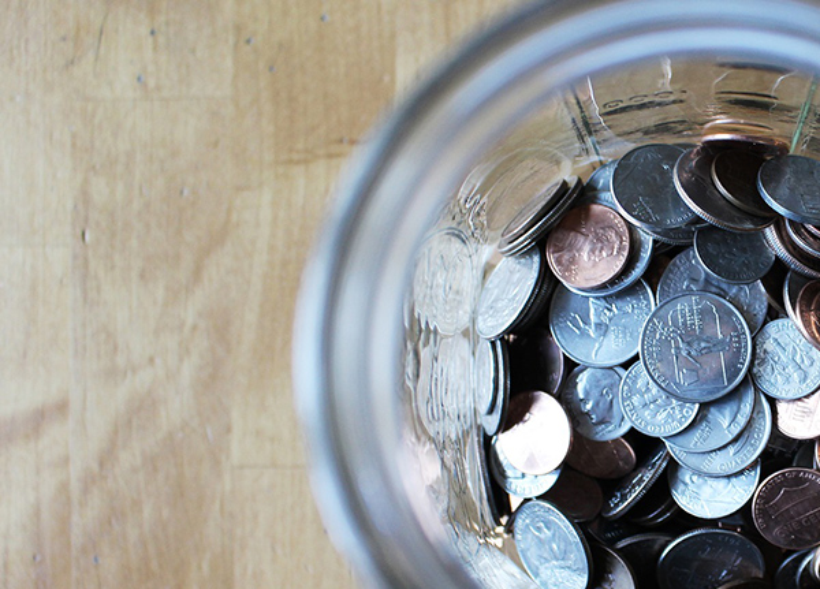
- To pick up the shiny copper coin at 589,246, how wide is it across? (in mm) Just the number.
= 19
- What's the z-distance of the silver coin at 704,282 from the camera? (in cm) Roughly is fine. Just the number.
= 27
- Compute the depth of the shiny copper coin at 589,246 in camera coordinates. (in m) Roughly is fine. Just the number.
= 0.27
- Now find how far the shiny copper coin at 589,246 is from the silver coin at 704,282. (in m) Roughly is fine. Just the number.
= 0.03
